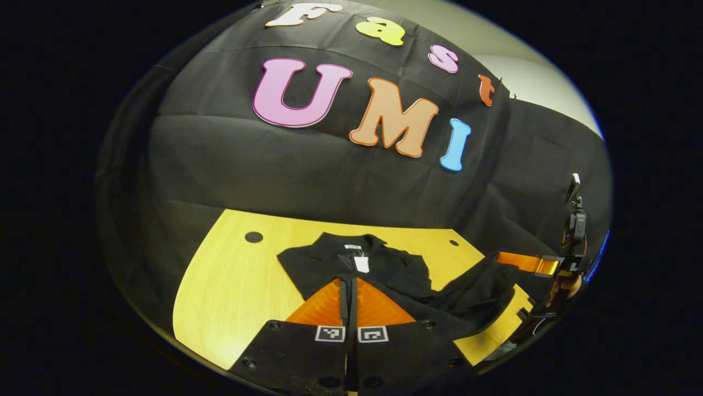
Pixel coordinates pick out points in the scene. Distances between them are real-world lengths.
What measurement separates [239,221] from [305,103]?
503 mm

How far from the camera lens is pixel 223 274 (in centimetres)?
26.6

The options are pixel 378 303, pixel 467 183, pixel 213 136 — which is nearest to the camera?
pixel 378 303

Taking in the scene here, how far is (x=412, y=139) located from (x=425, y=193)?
0.29m

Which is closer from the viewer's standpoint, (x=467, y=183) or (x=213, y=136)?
(x=213, y=136)

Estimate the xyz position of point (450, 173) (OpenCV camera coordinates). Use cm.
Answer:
(49.3, -14.8, 75.6)

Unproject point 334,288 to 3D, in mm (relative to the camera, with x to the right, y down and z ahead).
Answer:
(-13, 78, 118)

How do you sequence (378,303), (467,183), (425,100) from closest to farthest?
(378,303) → (425,100) → (467,183)

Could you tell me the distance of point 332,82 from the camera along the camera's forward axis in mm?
474

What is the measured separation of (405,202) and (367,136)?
0.37m

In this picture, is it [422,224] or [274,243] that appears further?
[422,224]

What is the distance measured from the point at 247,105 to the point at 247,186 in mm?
330

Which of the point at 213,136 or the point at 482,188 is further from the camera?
the point at 482,188

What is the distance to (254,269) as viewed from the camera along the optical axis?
1.044 feet

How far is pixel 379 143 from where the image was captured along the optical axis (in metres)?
0.62

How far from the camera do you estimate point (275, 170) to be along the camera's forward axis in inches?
21.82

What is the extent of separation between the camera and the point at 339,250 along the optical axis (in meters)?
0.46

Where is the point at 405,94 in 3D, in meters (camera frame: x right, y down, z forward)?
(0.214, -0.472, 0.545)

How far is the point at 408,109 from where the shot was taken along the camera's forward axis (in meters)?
0.57

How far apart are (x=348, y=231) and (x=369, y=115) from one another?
1.616 ft

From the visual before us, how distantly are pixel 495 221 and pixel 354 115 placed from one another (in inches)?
38.88

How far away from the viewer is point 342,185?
0.65m

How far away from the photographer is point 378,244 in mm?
513
